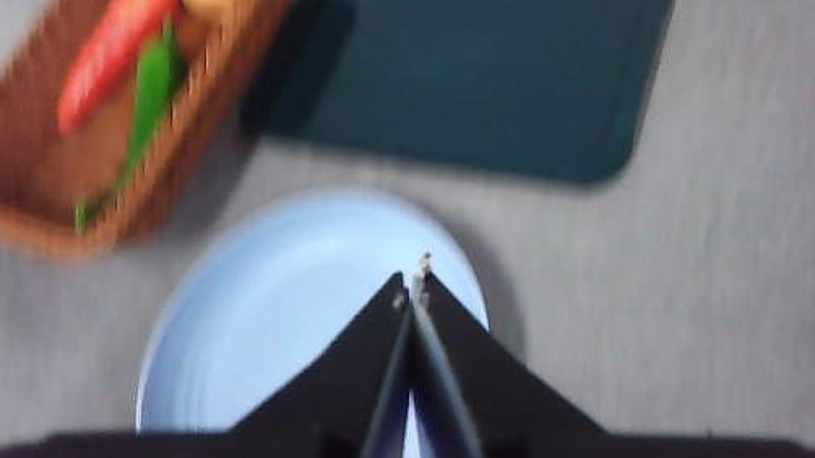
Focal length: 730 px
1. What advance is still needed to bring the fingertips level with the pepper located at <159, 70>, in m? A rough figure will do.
0.40 m
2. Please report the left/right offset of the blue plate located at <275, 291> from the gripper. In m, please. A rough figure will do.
left 0.08 m
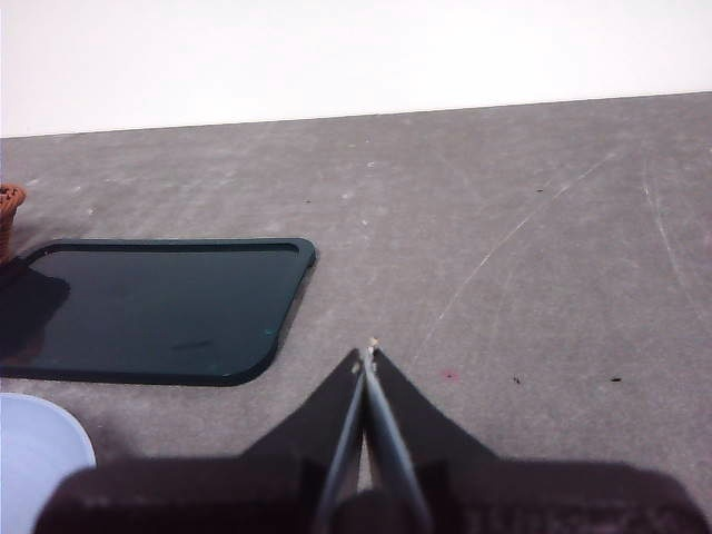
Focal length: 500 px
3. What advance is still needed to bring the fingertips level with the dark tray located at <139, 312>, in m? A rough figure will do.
0.23 m
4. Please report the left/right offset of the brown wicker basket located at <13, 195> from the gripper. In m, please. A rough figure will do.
left 0.30 m
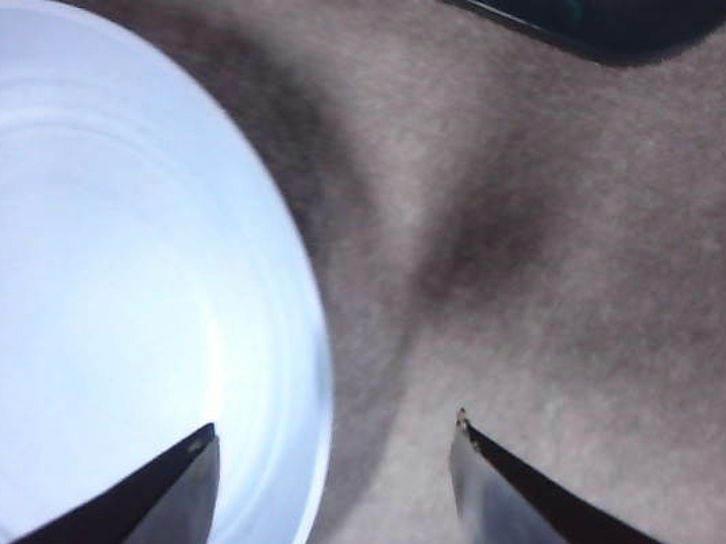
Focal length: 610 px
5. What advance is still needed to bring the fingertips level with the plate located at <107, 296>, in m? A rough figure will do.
0.08 m
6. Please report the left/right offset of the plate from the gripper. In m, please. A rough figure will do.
left 0.07 m
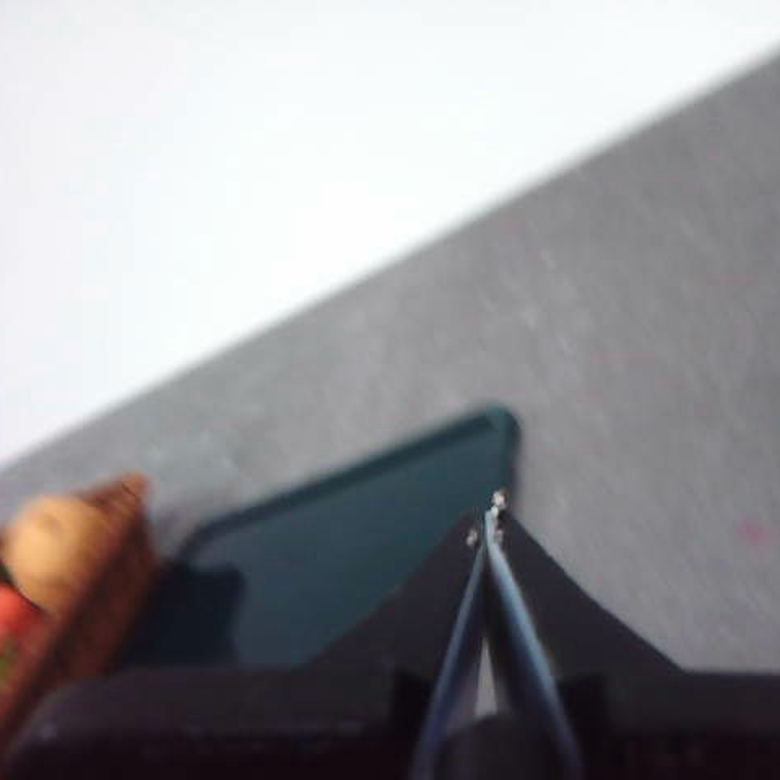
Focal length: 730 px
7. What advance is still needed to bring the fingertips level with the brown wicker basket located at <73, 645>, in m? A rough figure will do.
0.23 m
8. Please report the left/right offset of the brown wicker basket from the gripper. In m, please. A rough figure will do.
left 0.23 m
